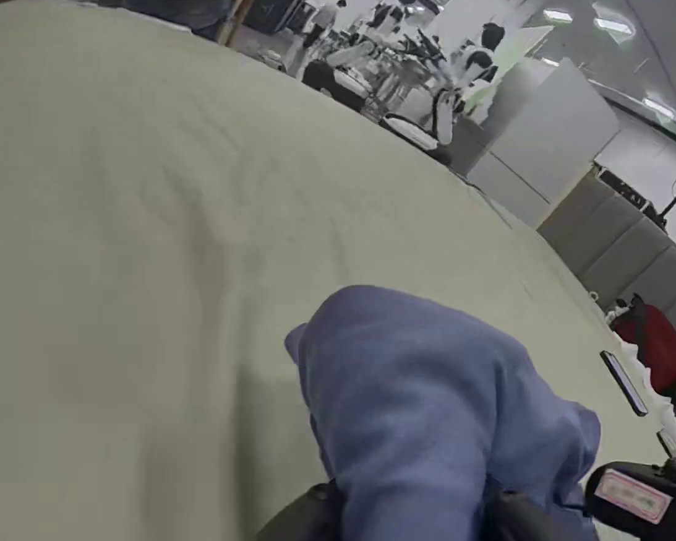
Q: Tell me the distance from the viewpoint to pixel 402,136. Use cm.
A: 280.4 cm
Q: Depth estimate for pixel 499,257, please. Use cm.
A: 60.8 cm
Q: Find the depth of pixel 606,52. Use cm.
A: 546.0 cm
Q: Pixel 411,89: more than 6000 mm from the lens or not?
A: nope
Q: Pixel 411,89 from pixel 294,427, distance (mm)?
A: 4112 mm
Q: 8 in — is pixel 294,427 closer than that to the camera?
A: yep
